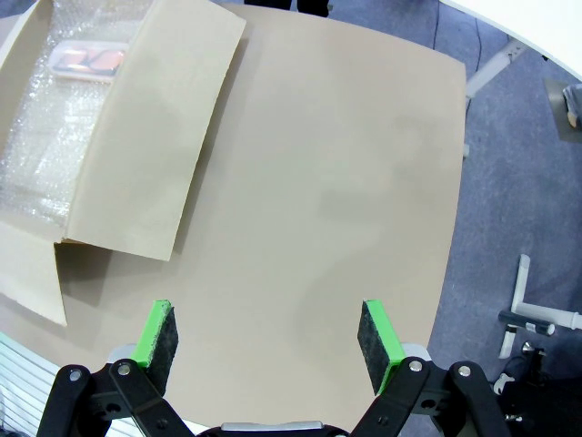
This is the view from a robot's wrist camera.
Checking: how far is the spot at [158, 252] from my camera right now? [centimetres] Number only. 36.0
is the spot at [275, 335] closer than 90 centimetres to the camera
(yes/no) Yes.
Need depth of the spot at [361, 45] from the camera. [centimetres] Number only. 42.3
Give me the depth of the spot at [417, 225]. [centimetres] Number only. 40.3
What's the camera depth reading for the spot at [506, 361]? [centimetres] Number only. 125.9
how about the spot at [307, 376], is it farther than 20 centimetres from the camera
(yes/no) Yes.
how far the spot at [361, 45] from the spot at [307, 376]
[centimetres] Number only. 45.9
